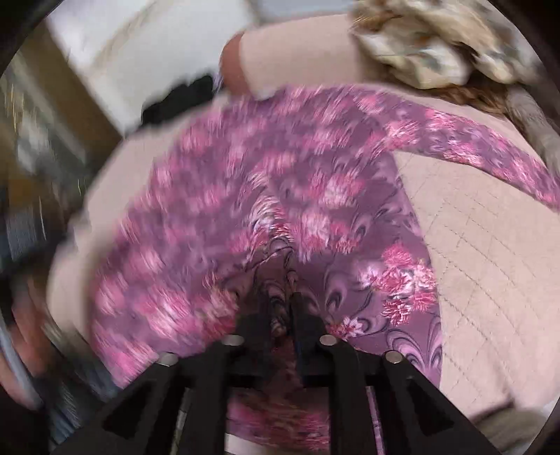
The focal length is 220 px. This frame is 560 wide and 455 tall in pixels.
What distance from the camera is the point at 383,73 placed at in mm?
366

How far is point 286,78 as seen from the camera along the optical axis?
0.46m

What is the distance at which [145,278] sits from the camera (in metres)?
0.21

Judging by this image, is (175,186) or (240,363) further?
(175,186)

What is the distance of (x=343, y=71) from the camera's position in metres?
0.40

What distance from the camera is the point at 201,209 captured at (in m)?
0.24

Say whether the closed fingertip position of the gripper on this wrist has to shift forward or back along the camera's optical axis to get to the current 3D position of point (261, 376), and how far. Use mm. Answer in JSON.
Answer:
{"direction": "back", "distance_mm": 65}

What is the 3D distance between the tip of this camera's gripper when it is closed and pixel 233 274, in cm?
6.5

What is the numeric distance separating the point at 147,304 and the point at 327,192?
22.9 centimetres

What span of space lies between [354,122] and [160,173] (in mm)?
323

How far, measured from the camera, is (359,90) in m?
0.26

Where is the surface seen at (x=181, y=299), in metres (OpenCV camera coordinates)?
(-0.092, 0.056, 0.187)

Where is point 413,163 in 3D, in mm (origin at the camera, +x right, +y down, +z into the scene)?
(170, -95, 214)

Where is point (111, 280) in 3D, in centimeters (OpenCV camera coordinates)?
(-23.2, 5.6, 23.2)

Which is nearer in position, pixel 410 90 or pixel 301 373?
pixel 301 373

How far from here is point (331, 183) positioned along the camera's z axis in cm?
22.6

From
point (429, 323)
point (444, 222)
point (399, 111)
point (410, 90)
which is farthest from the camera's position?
point (410, 90)

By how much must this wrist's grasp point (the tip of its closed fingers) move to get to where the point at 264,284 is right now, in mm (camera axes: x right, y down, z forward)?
(-11, -3, 35)

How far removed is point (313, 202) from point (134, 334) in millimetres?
243

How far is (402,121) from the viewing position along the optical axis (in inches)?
9.30

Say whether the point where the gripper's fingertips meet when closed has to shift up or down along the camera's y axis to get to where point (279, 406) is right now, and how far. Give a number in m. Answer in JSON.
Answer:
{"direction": "down", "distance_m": 0.083}

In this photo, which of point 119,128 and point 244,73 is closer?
point 244,73

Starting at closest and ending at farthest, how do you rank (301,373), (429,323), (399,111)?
(301,373) → (429,323) → (399,111)

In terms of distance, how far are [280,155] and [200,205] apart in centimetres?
12.6

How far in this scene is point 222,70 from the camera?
1.599 ft

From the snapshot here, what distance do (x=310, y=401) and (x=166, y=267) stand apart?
184 mm

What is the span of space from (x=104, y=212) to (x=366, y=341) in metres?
0.54
